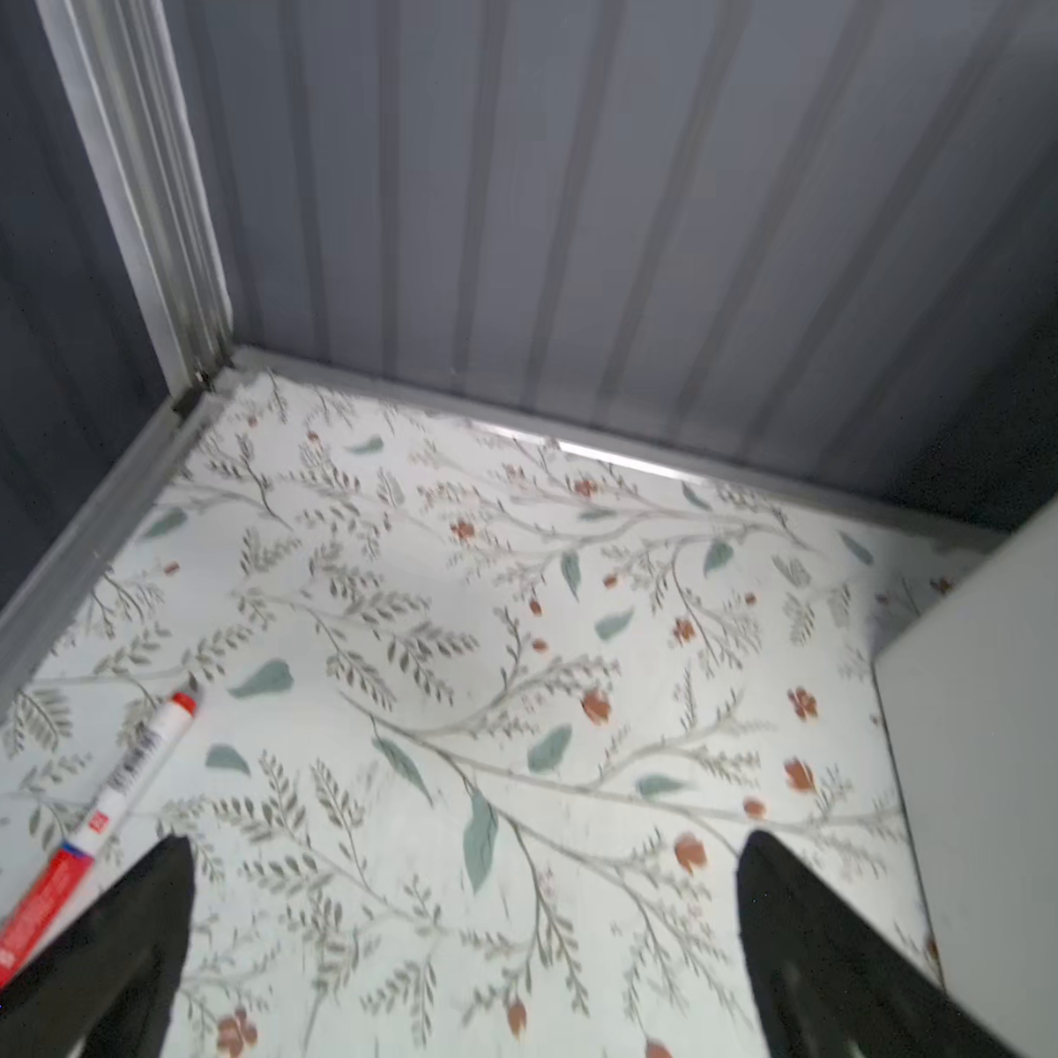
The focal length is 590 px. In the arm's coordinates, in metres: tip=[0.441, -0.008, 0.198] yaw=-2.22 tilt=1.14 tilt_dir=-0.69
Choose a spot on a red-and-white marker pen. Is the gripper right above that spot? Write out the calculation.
Red-and-white marker pen: pixel (159, 733)
Where the gripper would land: (416, 976)
Gap right in the image ≈ -0.122 m
Gap up in the image ≈ 0.085 m
Image right, in the arm's axes = (cos(yaw), sin(yaw)) = (cos(-2.22), sin(-2.22)) = (-0.605, -0.797)
Image up, in the arm's axes = (-sin(yaw), cos(yaw)) = (0.797, -0.605)
Move = gap right * image right + gap up * image up = -0.122 * (-0.605, -0.797) + 0.085 * (0.797, -0.605) = (0.142, 0.046) m
Target = tip + move = (0.441, -0.008) + (0.142, 0.046) = (0.583, 0.038) m
Length of the move = sqrt(0.142^2 + 0.046^2) = 0.149 m
Lined up (within 0.02 m)? 0.149 >= 0.02, so no
